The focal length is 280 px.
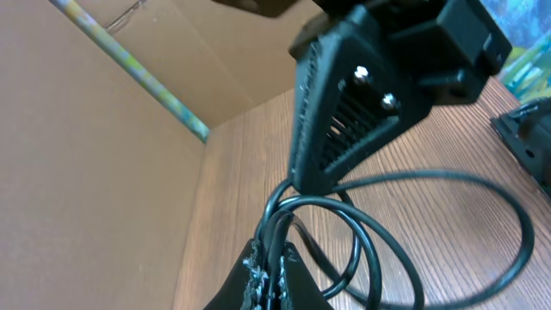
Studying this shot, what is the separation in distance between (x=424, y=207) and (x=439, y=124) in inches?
7.31

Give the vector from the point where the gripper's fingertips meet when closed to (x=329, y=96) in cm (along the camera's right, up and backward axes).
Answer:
(2.6, 6.1, -3.5)

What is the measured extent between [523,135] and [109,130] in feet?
2.585

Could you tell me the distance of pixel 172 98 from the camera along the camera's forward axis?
0.941 meters

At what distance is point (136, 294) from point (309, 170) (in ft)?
2.055

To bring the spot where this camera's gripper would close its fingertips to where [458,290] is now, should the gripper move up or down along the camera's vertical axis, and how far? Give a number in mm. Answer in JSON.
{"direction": "down", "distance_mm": 158}

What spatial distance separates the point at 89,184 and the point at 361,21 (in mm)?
648

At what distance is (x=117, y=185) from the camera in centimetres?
64.7

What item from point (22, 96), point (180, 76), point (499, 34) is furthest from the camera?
point (180, 76)

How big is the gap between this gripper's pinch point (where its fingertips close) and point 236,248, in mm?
595

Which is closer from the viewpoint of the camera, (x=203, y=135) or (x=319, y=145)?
(x=319, y=145)

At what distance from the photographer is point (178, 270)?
709mm

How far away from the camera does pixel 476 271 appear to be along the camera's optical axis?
39.5 cm

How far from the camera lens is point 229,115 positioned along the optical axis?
100.0 centimetres

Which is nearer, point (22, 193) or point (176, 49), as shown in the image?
point (22, 193)

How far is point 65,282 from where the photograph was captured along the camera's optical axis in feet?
1.619

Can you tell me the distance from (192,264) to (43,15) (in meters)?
0.679

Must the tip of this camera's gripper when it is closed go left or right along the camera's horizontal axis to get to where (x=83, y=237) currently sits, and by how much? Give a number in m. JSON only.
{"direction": "left", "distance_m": 0.377}

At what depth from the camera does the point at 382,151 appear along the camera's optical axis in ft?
1.950

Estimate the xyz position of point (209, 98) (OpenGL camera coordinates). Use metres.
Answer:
(-0.225, 0.192, -0.945)

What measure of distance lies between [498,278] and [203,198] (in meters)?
0.687

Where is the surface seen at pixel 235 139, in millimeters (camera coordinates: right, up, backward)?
(-134, 51, -918)

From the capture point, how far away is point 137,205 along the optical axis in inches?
26.55

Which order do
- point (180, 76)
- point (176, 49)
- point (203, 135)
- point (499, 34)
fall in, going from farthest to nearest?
point (203, 135) > point (180, 76) > point (176, 49) > point (499, 34)

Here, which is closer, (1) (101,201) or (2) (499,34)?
(2) (499,34)

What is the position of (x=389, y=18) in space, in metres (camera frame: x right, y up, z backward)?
(0.051, 0.062, -0.126)

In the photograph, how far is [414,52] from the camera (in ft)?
0.421
